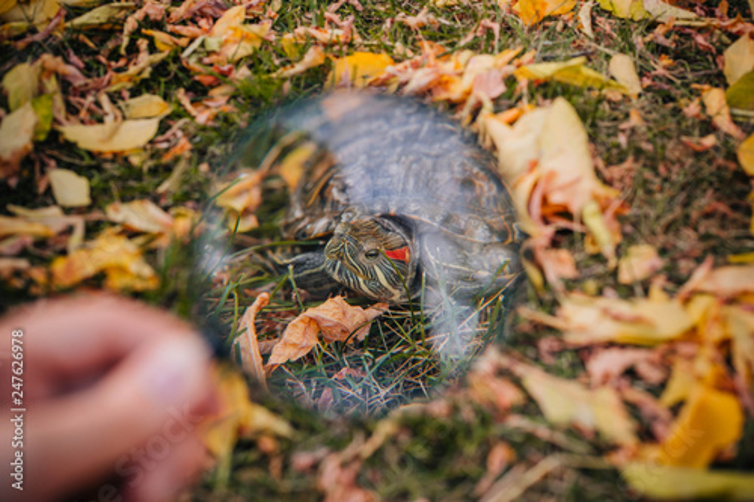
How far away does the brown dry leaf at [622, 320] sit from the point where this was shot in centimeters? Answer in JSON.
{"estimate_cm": 29.4}
